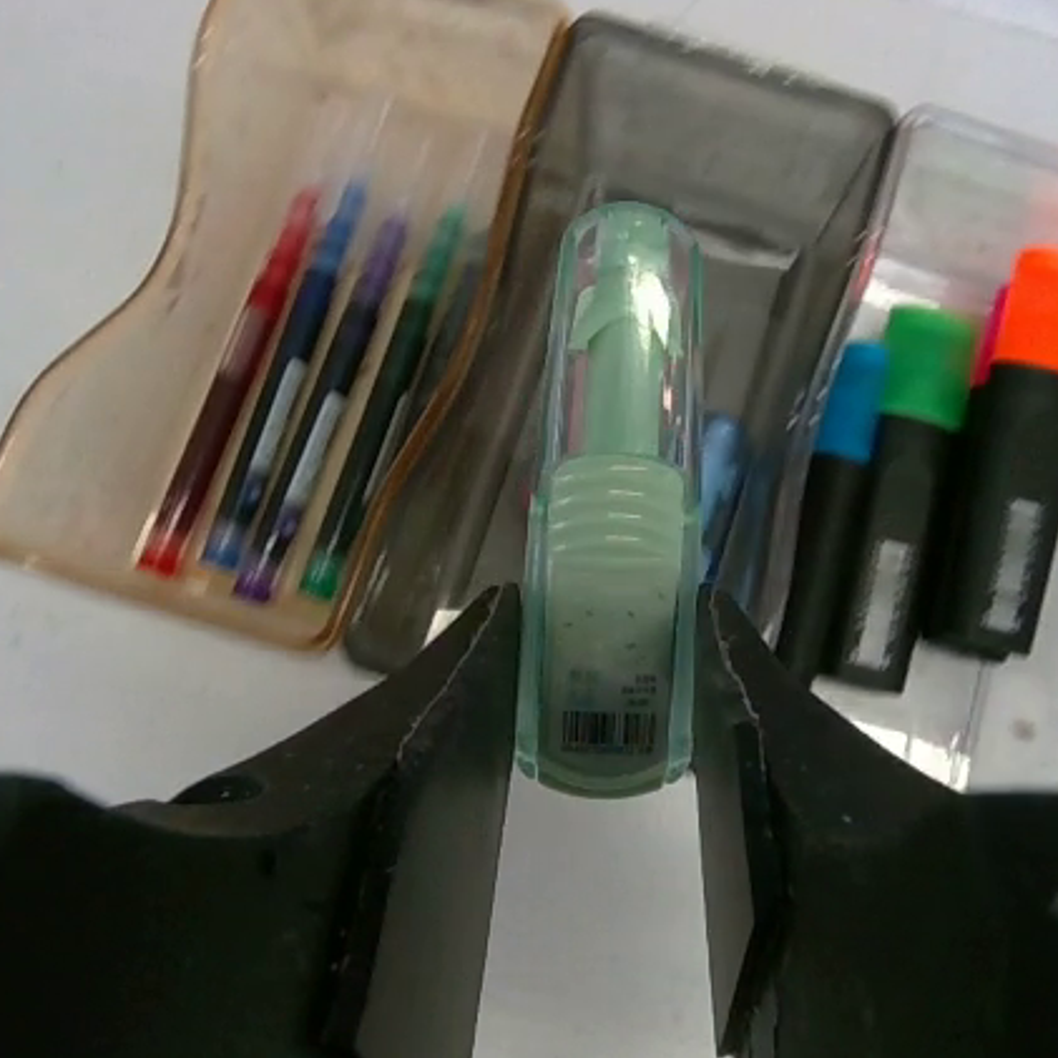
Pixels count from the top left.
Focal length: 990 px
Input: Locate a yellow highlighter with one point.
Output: I can't tell, because I don't see any yellow highlighter.
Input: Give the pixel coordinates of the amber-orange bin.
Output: (147, 365)
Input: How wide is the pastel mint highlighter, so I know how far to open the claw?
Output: Around 2.5 centimetres
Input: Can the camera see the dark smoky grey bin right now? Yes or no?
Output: Yes
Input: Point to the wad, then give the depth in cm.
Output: I can't spot any wad.
